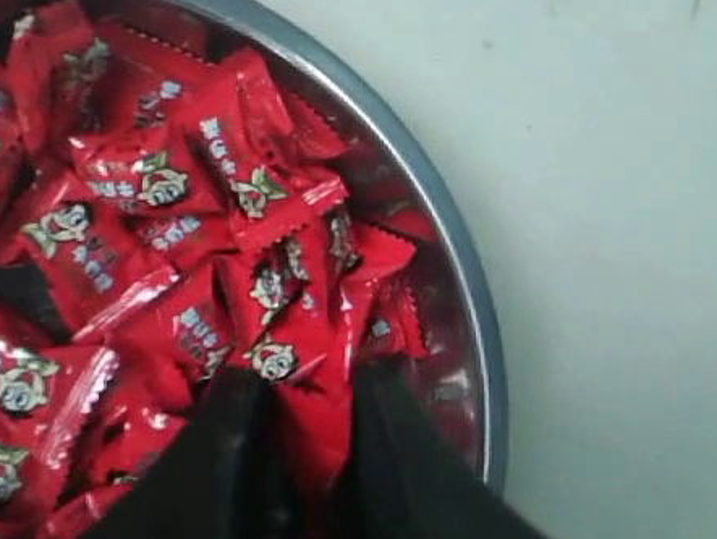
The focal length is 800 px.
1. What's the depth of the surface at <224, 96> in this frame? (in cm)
18.1 cm
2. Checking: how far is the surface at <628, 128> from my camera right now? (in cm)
27.2 cm
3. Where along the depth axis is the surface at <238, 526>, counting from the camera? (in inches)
3.4 in
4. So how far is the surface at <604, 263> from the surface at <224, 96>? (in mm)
152 mm
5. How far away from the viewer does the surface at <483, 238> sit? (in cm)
25.6 cm
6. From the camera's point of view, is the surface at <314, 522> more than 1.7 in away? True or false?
true
